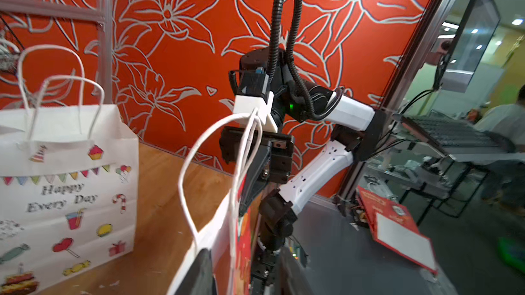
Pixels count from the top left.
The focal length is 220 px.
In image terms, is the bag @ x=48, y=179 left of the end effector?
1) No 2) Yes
2

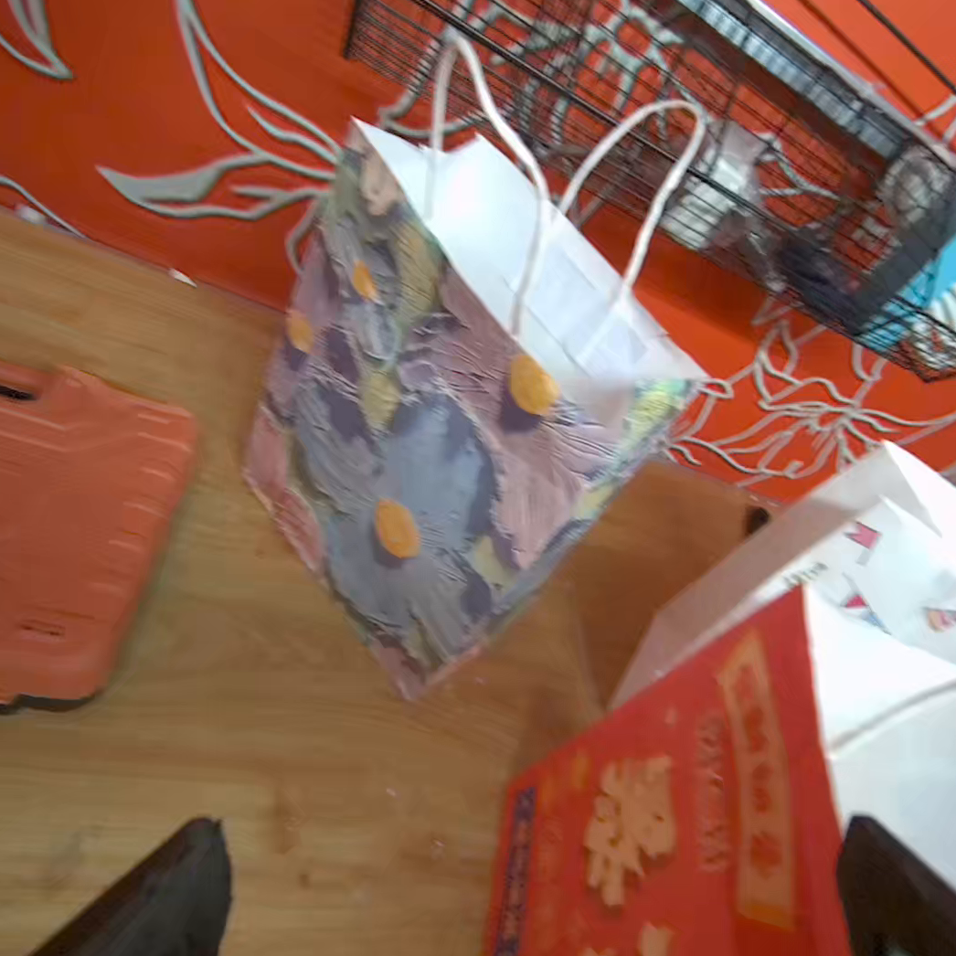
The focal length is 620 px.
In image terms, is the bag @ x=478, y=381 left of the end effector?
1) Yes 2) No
1

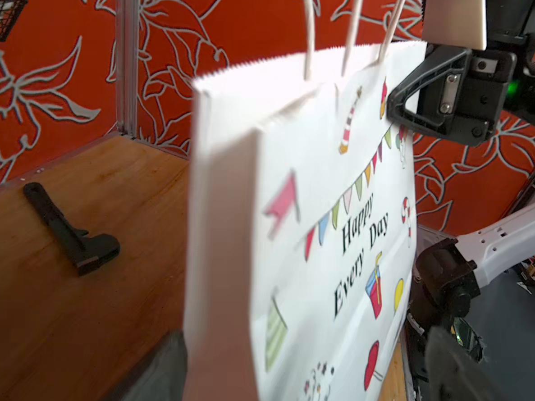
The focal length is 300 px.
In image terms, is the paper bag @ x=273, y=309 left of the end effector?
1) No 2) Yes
2

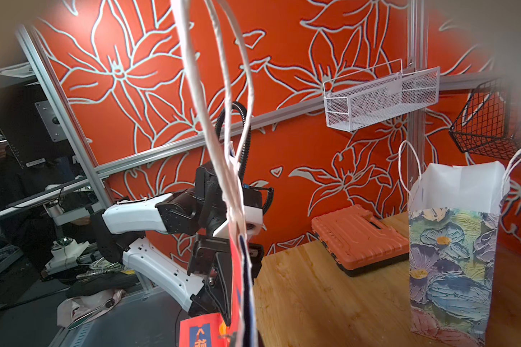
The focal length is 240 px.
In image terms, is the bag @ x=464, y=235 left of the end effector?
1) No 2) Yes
1

